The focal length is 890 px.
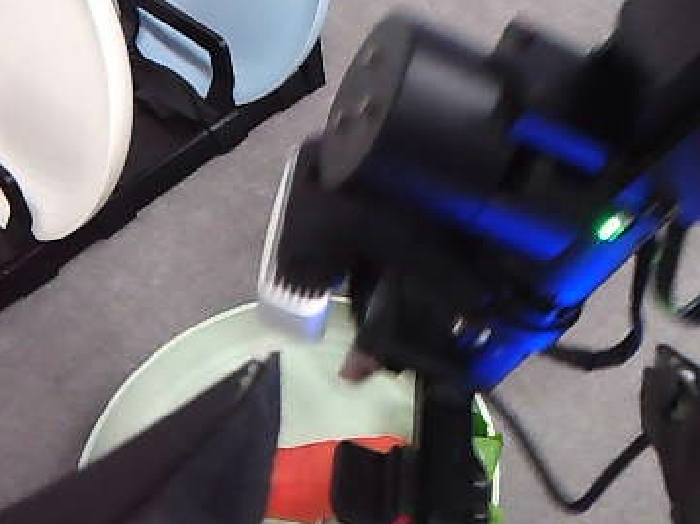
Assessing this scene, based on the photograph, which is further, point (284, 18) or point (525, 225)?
point (284, 18)

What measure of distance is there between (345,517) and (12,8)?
353 mm

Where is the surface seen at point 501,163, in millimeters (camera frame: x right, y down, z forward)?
(40, -26, 233)

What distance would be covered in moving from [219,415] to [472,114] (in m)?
0.138

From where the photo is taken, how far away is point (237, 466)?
0.376 ft

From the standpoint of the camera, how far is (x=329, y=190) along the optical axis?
0.812 feet

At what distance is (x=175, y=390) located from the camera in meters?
0.480

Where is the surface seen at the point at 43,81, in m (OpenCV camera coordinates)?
(-0.170, -0.102, 0.521)

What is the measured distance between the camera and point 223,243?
0.556 meters

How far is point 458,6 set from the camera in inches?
26.51

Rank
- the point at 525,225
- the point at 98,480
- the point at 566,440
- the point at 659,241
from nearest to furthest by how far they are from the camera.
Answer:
the point at 98,480
the point at 525,225
the point at 659,241
the point at 566,440

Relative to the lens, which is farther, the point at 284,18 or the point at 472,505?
the point at 284,18

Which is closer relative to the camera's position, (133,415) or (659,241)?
(659,241)

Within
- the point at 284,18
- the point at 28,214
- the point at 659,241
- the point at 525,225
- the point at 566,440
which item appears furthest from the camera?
the point at 284,18

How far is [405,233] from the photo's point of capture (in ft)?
0.839

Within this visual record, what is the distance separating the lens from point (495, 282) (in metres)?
0.265

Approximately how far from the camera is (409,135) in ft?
0.747

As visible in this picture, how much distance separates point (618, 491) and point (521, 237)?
25.1 cm

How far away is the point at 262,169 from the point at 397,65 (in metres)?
0.366

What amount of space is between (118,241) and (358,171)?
35.6cm

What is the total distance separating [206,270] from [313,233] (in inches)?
11.31

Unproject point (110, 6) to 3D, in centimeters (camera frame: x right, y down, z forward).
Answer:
(-11.9, -12.9, 45.9)

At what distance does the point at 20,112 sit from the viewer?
542mm
